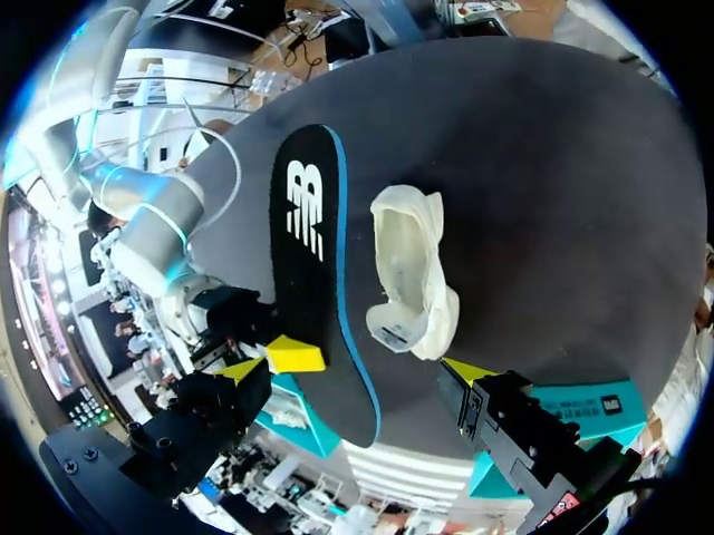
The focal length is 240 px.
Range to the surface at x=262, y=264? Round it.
23 inches
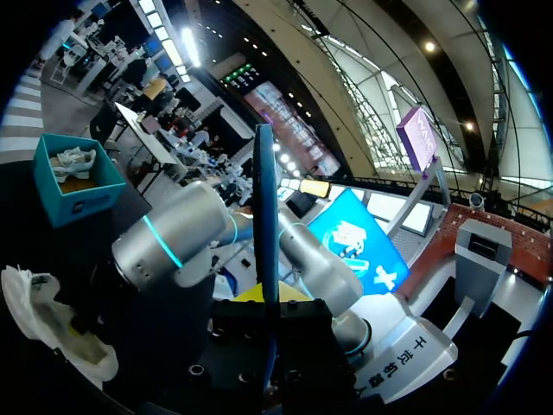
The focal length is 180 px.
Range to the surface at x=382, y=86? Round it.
151 inches
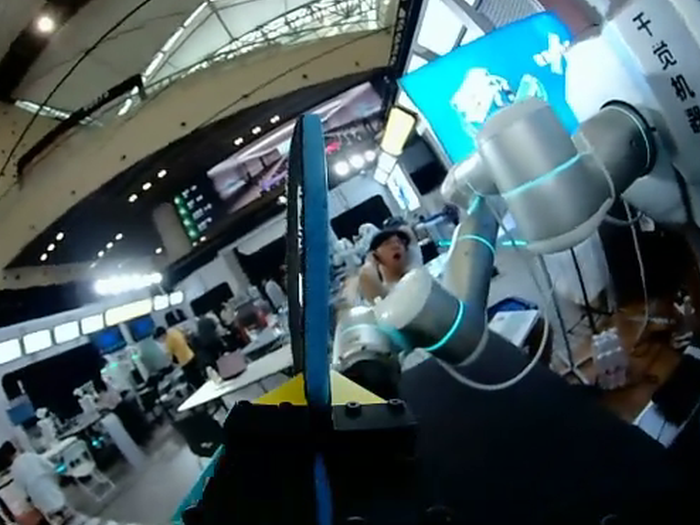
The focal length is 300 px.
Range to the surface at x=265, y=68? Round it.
193 inches
